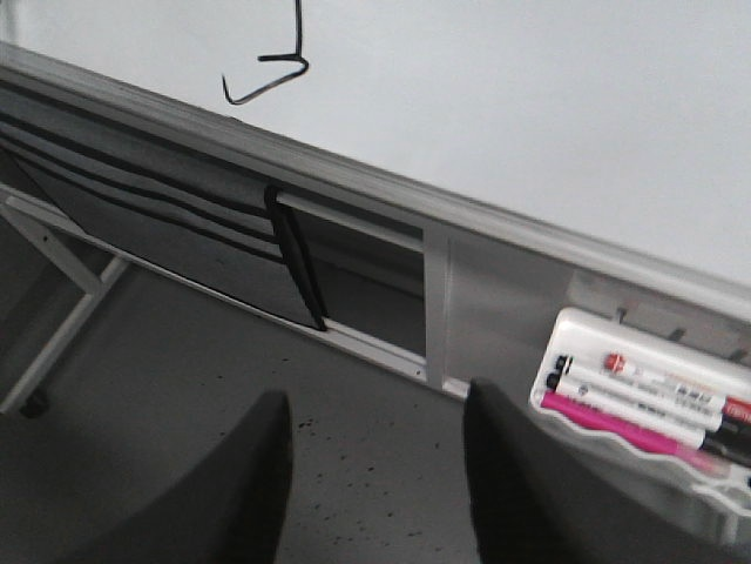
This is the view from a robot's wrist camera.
**Question:** What depth would a depth sensor at the camera report for the marker near (x=645, y=440), in centimetres?
**Answer:** 39.8

**Question:** by how far is the marker near (x=645, y=440) above or below the gripper axis in the wrist cam image
I need it in centimetres. Positive means up.
**Answer:** -17.8

**Question:** Where is the marker near (x=645, y=440) left-right relative to the gripper fingers, and how far, in centimetres? Use signs: + is right.
**Answer:** +18.5

